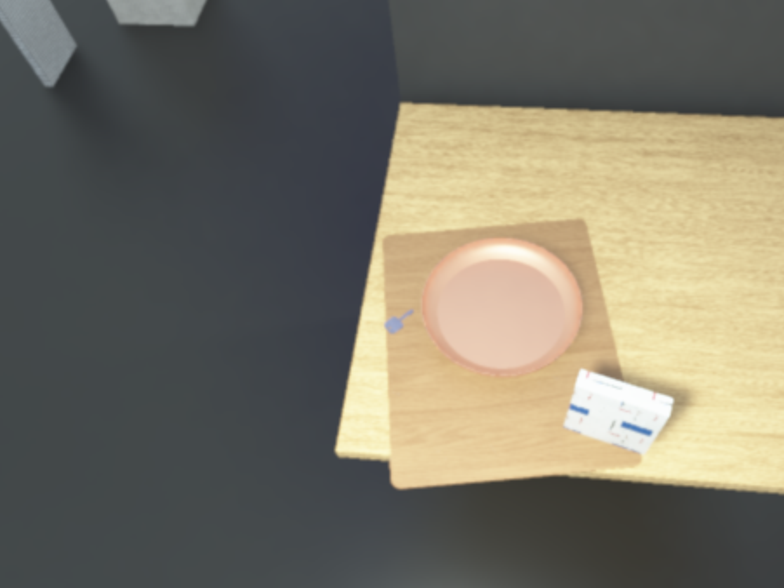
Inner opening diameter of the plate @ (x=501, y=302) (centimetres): 24
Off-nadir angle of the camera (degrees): 33
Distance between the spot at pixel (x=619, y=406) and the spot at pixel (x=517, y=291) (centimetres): 29
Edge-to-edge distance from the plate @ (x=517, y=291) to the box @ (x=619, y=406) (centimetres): 7
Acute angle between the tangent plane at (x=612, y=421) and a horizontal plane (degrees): 90
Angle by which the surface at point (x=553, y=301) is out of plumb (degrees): 89
